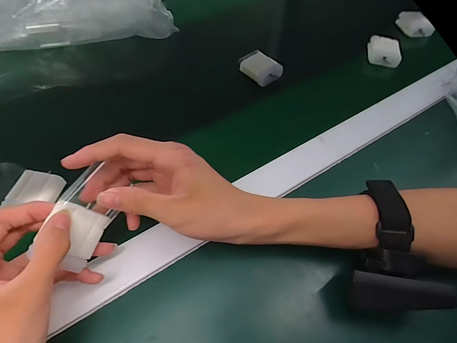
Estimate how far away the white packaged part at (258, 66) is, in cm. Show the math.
Endpoints: (245, 55), (276, 80)
Real span ≈ 5.6 cm
Span in the image = √((276 − 245)² + (80 − 55)²) = 40 px
Focal length ≈ 290 px
Distance = focal length × real span / span in the image = 290 × 5.6 / 40 = 40.6 cm
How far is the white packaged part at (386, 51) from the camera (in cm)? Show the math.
Endpoints: (367, 52), (401, 52)
Real span ≈ 5.0 cm
Span in the image = 401 − 367 = 34 px
Distance = focal length × real span / span in the image = 290 × 5.0 / 34 = 42.6 cm
